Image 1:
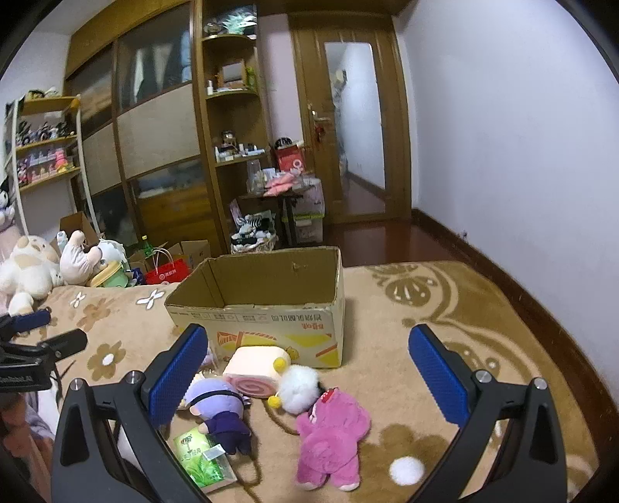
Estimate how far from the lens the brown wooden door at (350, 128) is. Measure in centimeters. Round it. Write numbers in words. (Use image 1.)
one hundred seventy-eight centimetres

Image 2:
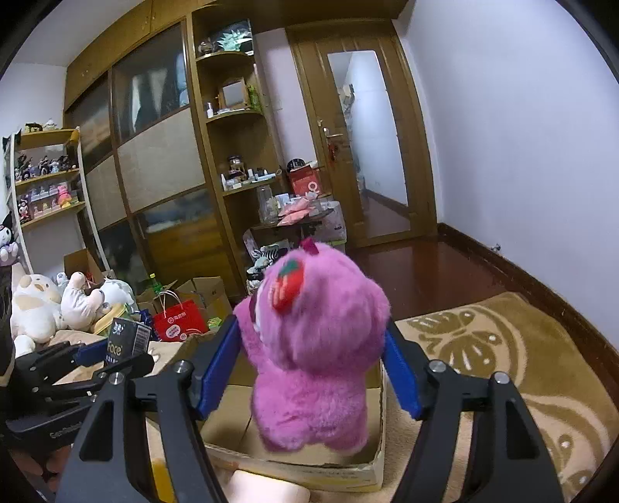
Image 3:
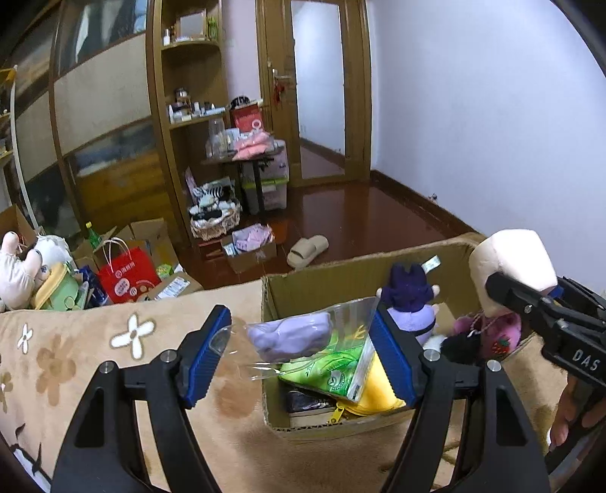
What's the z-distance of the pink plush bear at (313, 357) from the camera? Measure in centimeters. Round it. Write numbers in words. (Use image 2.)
eight centimetres

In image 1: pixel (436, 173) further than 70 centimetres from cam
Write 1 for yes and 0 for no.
1

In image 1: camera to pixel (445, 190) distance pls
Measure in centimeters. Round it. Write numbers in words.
one hundred forty-nine centimetres

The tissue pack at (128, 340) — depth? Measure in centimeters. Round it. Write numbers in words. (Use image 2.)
fourteen centimetres

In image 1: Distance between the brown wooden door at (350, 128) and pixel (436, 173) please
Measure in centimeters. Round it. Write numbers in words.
seventy-nine centimetres

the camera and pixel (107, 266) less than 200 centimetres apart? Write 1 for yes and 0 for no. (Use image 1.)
1

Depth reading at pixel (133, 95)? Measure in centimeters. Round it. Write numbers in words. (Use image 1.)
one hundred one centimetres

